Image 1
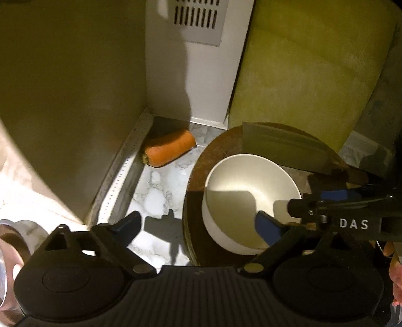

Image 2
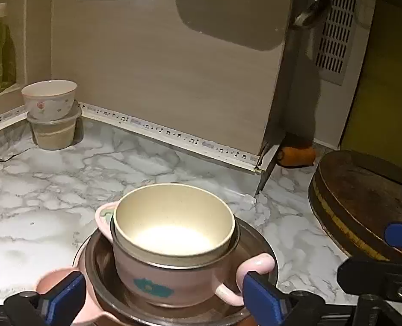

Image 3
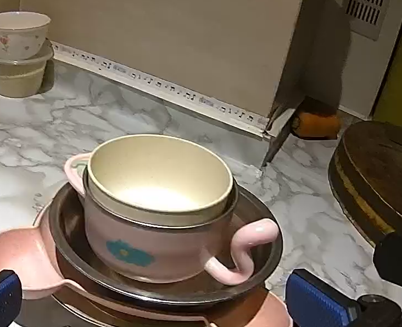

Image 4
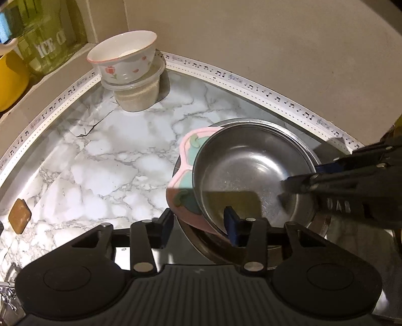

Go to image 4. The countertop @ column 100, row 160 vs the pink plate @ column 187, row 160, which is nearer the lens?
The pink plate
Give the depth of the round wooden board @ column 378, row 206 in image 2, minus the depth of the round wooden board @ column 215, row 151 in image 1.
0.207 meters
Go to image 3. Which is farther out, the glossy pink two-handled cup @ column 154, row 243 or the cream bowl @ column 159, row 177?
The cream bowl
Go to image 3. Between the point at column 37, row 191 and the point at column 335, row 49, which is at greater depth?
The point at column 335, row 49
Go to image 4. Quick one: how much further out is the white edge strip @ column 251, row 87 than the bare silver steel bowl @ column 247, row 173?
Approx. 0.077 meters
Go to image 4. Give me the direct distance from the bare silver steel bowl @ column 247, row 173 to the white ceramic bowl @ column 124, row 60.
Approx. 0.211 meters
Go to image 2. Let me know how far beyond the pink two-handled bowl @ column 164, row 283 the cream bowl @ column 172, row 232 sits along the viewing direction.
Approx. 0.075 meters
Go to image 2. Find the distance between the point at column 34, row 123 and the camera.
Approx. 0.563 meters
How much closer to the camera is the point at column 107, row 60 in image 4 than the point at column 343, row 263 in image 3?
0.261 meters
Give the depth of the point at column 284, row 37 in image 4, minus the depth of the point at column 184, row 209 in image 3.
-0.101 meters
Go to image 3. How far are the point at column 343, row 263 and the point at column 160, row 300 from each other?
Approx. 0.285 meters
